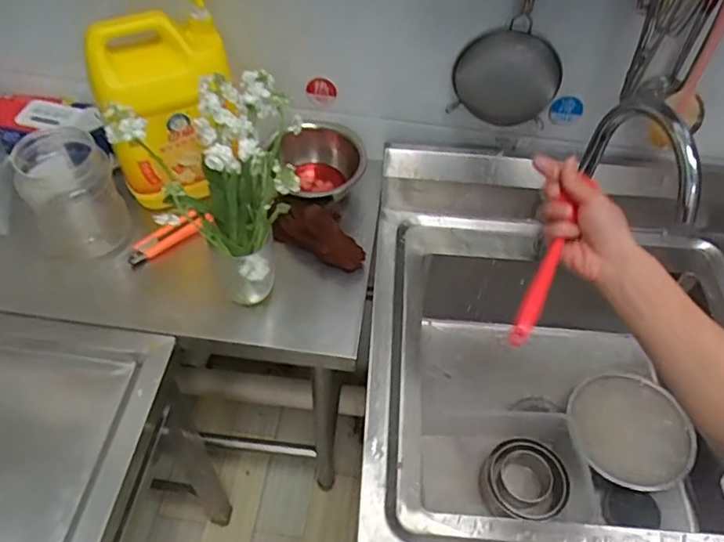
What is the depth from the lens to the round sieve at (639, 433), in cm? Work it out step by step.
Opposite edges: (569, 432), (695, 432)
Actual size across the view ≈ 19.3 cm
Size in pixels = 695 - 569 = 126 px
Focal length ≈ 590 px
Distance from the camera = focal length * actual size / size in pixels = 590 * 19.3 / 126 = 90.4 cm
